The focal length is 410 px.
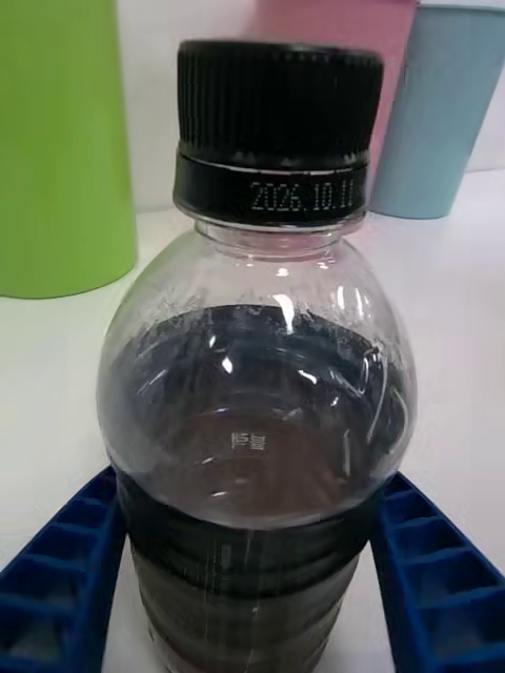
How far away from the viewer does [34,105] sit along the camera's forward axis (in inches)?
10.20

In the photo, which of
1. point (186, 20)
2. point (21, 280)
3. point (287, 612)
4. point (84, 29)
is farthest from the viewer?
point (186, 20)

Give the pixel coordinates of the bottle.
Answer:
(254, 422)

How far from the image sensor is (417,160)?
1.611 ft

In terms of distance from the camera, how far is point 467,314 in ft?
1.12

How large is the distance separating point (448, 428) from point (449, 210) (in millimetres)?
413

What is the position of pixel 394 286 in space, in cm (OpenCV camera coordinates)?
(13.1, -4.8, 37.9)

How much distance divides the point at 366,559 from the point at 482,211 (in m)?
0.54

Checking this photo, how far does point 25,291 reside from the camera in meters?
0.33

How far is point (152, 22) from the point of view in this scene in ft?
1.34

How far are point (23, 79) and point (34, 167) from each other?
0.05 metres

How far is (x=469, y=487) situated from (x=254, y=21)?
1.460 feet

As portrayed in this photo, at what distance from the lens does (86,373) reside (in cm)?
26.3

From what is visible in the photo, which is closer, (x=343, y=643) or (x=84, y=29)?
(x=343, y=643)

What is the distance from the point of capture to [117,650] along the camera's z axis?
145 mm

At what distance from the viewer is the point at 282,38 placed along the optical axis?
377 millimetres

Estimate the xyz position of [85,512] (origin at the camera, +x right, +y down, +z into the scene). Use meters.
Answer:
(-0.044, 0.047, 0.110)

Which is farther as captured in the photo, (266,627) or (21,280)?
(21,280)
